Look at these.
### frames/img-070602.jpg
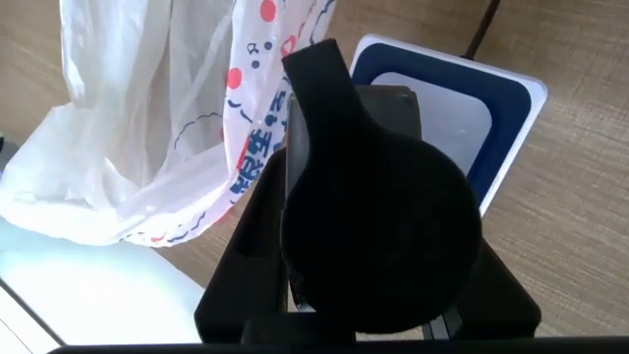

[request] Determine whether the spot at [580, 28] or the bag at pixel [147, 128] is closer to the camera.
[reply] the spot at [580, 28]
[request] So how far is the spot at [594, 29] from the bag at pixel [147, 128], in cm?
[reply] 33.8 centimeters
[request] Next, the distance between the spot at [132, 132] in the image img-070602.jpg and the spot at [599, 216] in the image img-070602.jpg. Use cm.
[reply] 35.7 centimeters
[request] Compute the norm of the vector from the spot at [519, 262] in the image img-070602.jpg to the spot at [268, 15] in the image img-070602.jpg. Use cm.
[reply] 19.5 centimeters
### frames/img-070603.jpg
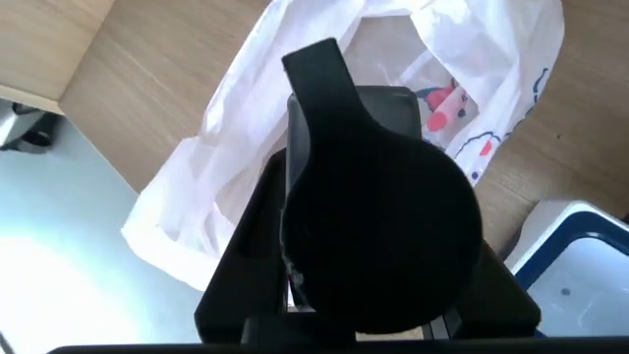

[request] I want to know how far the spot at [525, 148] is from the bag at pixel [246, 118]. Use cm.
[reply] 23.3 centimeters
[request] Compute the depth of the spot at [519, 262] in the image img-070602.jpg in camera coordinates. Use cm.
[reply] 18.8 centimeters
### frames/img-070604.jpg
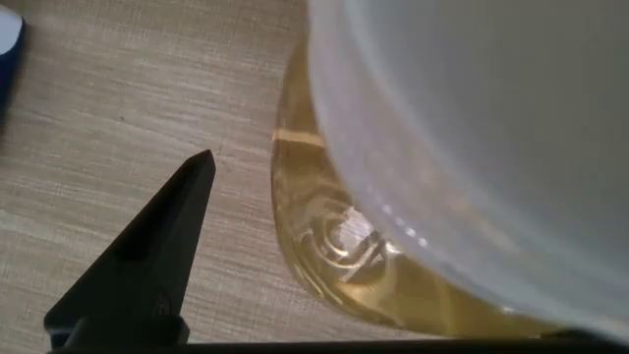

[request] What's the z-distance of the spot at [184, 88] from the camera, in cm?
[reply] 19.2 centimeters
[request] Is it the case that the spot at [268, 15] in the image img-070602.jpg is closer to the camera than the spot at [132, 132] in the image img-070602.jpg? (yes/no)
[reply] yes
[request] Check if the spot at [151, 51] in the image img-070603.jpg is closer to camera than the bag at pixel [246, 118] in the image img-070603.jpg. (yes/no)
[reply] no
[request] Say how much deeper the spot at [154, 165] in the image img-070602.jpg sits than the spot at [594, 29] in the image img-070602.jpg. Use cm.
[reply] 13.9 centimeters
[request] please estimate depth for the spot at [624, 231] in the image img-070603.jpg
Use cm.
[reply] 18.4 centimeters
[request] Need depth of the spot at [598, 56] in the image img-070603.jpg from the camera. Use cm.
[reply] 24.7 centimeters
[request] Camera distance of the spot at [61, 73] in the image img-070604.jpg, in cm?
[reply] 19.9 centimeters
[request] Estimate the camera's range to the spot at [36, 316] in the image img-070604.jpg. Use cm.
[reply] 18.2 centimeters
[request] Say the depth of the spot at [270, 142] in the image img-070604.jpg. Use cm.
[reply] 18.4 centimeters
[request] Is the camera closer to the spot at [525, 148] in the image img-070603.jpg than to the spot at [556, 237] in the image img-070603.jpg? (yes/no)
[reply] no
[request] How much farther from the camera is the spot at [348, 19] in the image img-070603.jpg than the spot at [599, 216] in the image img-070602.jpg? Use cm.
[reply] 7.9 centimeters
